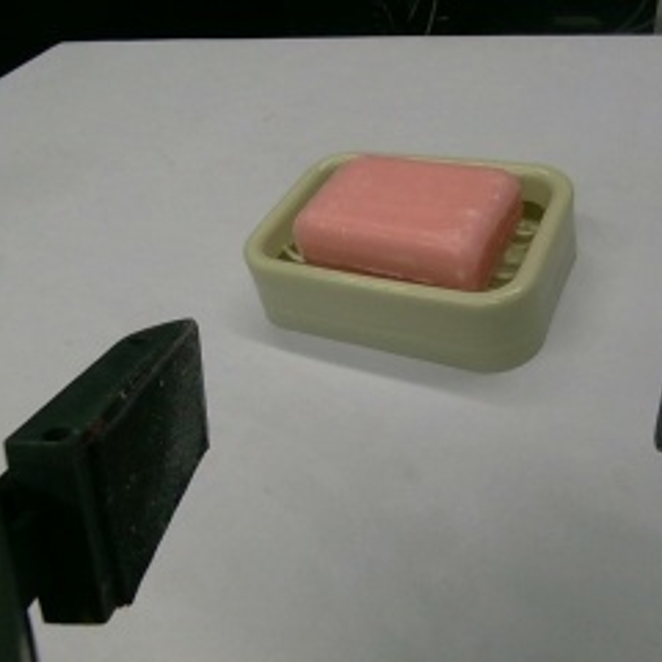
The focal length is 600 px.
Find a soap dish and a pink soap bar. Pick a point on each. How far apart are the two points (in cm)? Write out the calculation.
Soap dish: pixel (467, 329), depth ≈ 20.5 cm
Pink soap bar: pixel (409, 219), depth ≈ 21.6 cm
Offset in the image plane ≈ 4.4 cm
Depth offset = 21.6 − 20.5 = 1.1 cm
Total distance = √(offset in the image plane² + depth offset²) = √(4.4² + 1.1²) = 4.5 cm
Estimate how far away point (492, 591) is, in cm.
16.6
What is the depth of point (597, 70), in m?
0.352
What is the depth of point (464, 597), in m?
0.167
